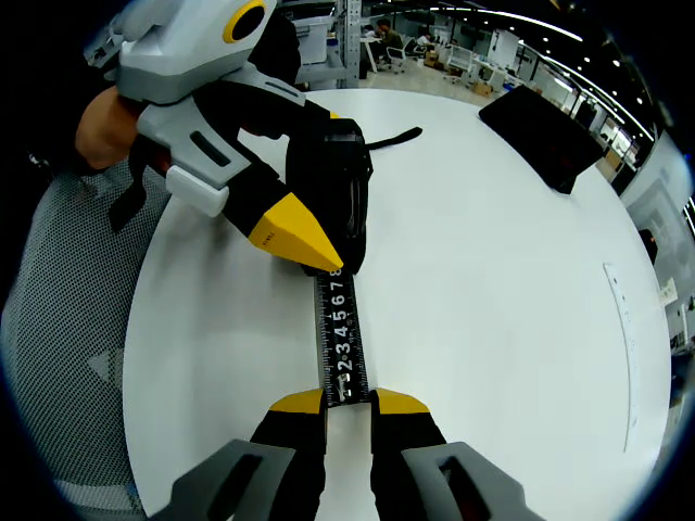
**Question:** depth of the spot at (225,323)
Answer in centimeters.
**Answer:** Maybe 14.4 cm.

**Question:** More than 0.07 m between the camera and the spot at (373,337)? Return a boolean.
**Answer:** True

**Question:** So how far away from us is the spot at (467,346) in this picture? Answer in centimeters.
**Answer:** About 13.7 cm from the camera.

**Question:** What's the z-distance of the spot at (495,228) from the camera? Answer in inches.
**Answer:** Looks like 7.2 in.

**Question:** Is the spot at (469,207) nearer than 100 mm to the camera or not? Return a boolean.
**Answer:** False

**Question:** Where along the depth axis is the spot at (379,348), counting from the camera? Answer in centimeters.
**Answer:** 13.8 cm or so.

